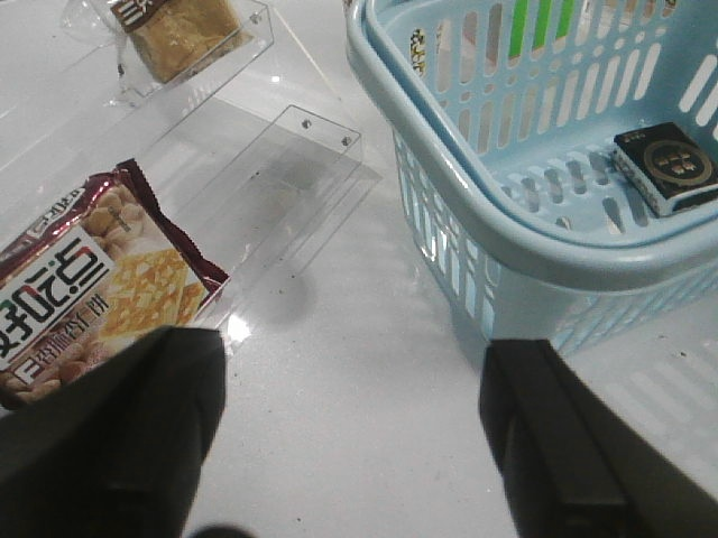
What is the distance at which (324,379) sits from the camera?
377 millimetres

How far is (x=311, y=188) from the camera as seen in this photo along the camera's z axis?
18.92 inches

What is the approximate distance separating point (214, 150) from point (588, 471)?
487 mm

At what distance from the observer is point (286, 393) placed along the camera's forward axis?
372mm

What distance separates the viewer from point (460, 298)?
0.371 metres

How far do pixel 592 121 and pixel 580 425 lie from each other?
44.5 cm

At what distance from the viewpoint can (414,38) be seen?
1.135 feet

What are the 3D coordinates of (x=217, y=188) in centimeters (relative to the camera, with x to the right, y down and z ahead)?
(-12.6, -4.9, 48.7)

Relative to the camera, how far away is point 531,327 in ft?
0.980

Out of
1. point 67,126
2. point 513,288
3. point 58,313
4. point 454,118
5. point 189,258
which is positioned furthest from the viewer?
point 67,126

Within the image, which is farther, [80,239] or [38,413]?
[80,239]

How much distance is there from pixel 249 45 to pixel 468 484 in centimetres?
34.8

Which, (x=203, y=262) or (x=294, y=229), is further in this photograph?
(x=294, y=229)

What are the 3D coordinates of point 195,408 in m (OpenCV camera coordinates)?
(-0.028, 0.028, 0.094)

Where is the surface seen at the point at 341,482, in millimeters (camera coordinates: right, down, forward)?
(-11, 146, 338)

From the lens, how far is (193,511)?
0.333 metres

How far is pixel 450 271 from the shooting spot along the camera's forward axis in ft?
1.199

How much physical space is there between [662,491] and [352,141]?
17.33 inches

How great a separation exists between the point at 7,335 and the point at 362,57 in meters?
0.236

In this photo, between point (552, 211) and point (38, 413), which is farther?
point (552, 211)

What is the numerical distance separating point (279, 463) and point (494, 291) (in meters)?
0.173

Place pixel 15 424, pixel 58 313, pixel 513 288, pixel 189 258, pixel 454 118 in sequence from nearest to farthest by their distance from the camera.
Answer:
pixel 15 424 → pixel 513 288 → pixel 58 313 → pixel 189 258 → pixel 454 118

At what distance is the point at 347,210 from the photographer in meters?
0.464
